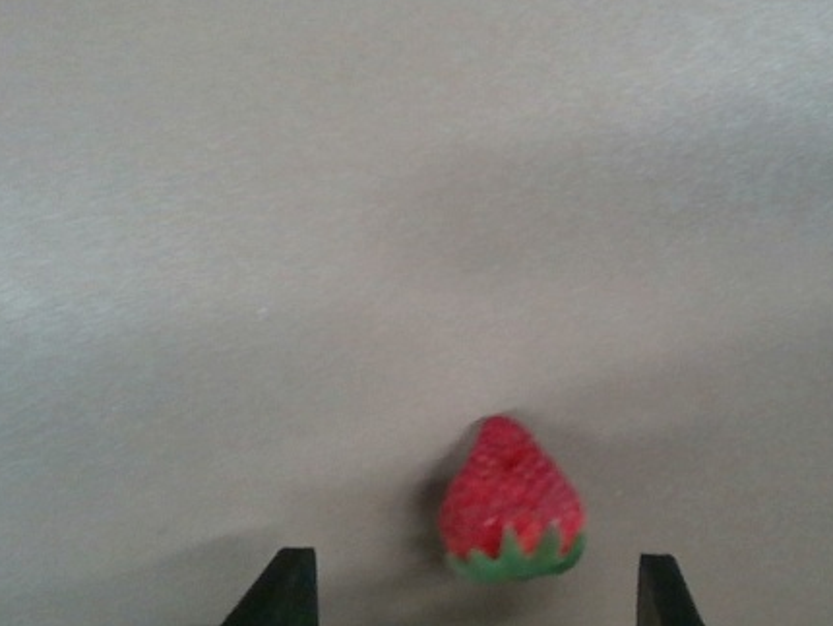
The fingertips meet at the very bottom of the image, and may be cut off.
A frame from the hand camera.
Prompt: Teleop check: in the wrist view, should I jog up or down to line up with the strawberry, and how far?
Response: up 0.024 m

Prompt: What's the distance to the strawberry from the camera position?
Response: around 0.156 m

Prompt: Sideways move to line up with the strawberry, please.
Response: right 0.008 m

